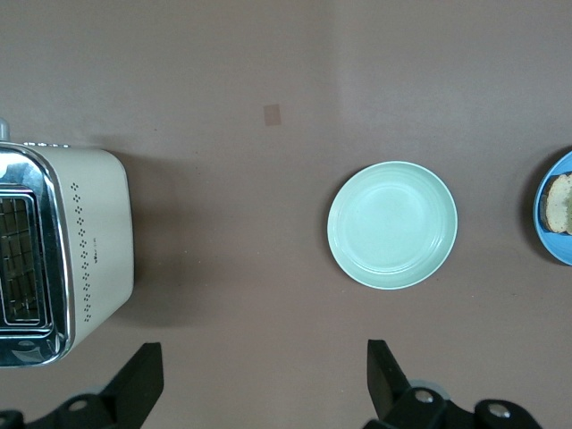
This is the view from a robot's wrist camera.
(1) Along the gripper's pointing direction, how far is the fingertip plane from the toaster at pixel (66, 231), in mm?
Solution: 208 mm
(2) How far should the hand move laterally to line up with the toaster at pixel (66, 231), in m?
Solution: left by 0.229 m
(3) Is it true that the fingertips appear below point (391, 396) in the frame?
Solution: no
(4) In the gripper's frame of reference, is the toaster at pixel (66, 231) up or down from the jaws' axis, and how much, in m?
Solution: up by 0.029 m
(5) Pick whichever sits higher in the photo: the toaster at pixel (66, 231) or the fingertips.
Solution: the toaster at pixel (66, 231)
